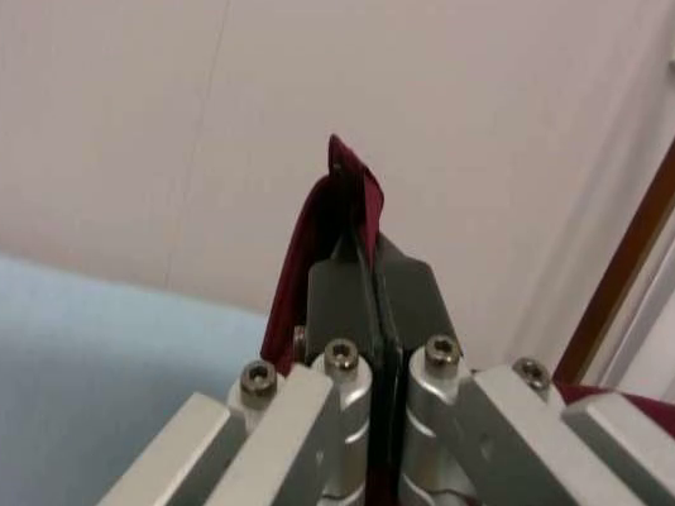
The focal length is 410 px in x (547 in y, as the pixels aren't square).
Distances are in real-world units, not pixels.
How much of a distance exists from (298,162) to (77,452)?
39.3cm

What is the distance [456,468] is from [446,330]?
2.4 centimetres

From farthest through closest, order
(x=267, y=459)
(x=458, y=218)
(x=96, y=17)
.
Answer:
(x=458, y=218), (x=96, y=17), (x=267, y=459)

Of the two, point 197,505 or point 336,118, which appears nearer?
point 197,505

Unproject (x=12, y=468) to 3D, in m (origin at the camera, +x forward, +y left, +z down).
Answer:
(0.445, 0.370, 0.184)

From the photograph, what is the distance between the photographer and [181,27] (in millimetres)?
505

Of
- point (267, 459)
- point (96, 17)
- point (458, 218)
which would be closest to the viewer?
point (267, 459)

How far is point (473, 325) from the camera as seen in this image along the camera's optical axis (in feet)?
2.776

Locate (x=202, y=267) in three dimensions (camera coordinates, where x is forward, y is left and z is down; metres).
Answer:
(0.595, 0.199, 0.016)

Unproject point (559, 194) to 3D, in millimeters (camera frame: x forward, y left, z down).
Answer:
(815, -434, -86)

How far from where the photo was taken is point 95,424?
470mm

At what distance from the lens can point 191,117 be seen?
1.718 ft

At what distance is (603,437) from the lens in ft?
0.240

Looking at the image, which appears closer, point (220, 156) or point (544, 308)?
point (220, 156)

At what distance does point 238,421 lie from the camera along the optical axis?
3.08 inches

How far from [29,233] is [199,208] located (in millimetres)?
214

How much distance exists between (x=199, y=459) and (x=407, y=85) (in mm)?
595

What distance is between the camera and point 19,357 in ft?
1.395

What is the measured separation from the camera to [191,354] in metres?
0.502

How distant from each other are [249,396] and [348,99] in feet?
1.763

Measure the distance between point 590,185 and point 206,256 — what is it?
752mm

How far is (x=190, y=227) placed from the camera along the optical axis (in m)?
0.566

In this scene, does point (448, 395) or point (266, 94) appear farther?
point (266, 94)
